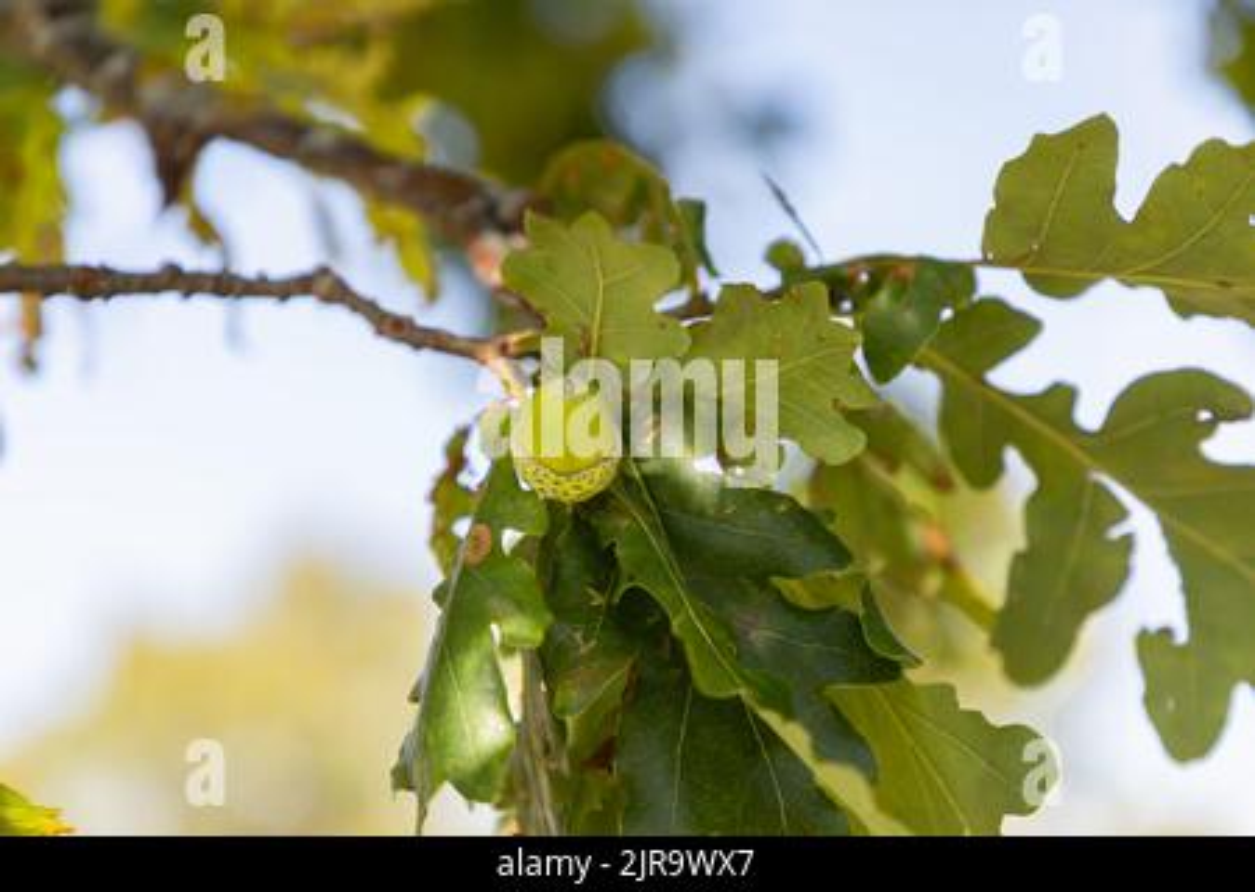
How far away from the viewer does the green oak leaf at pixel (469, 653) sit, in centimeters? Use a full sentence.
Answer:
In this image, the depth of the green oak leaf at pixel (469, 653) is roughly 47.9 centimeters.
what is distance of the green acorn to the camera
Use centimeters. Use a full sentence.
Answer:
The z-distance from the camera to the green acorn is 48.2 centimeters.
Between the green oak leaf at pixel (469, 653) and the green acorn at pixel (564, 444), how far is it, in centimeters? Use a full sentence.
Answer:
The actual distance between the green acorn at pixel (564, 444) and the green oak leaf at pixel (469, 653) is close to 4.1 centimeters.
The spot at (799, 648) is how far from the camera, in centimeters? Tell me briefly.
Answer:
The spot at (799, 648) sits 48.8 centimeters from the camera.
How far is the spot at (821, 673) from where the picture was taken, in centimeters? Tell me briefly.
Answer:
The spot at (821, 673) is at a depth of 48.8 centimeters.
